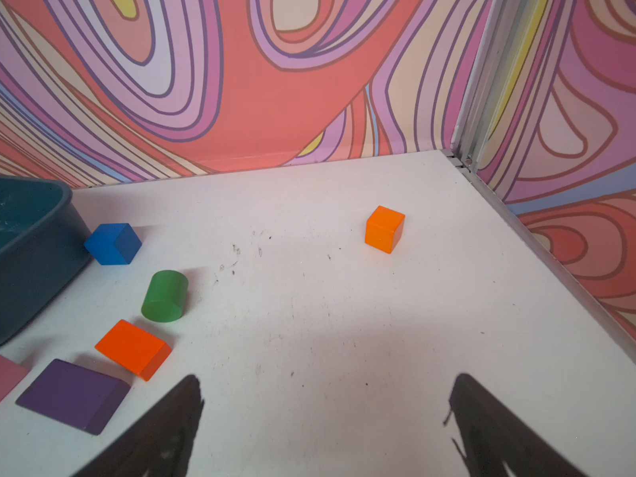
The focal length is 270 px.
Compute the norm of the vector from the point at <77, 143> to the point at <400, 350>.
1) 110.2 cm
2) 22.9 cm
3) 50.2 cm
3
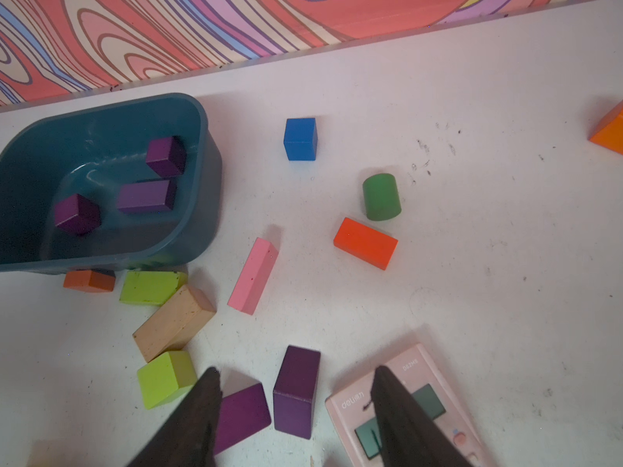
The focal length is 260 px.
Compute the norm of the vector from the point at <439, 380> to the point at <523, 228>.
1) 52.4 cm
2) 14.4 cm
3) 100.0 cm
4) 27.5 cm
2
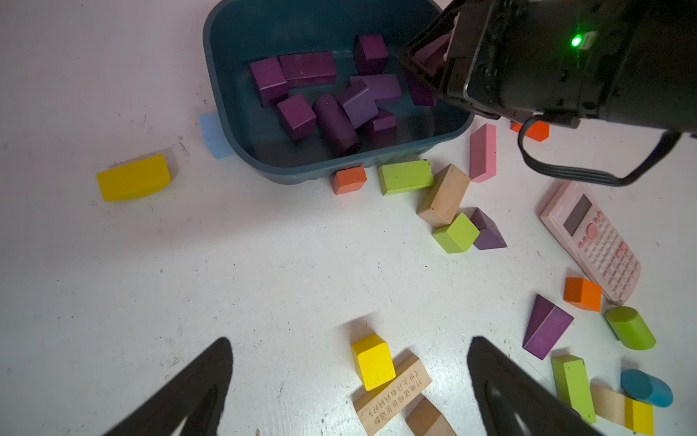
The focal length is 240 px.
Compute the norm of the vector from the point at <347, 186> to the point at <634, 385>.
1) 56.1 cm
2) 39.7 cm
2
